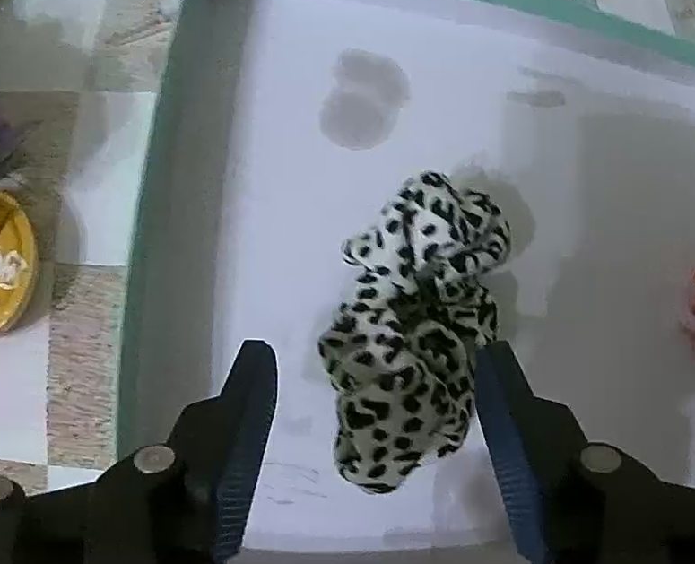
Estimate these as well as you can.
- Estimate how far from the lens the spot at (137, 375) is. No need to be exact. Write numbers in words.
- one hundred fifty-nine millimetres
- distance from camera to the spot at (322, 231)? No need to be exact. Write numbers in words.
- one hundred eighty-five millimetres
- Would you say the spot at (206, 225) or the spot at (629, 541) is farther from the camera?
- the spot at (206, 225)
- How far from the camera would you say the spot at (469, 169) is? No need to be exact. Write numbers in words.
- two hundred three millimetres
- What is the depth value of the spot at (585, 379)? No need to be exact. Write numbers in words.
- one hundred ninety-two millimetres
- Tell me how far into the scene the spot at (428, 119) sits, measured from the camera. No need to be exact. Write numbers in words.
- two hundred five millimetres
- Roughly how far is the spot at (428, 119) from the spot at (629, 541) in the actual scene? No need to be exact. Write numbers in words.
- one hundred seventy-four millimetres
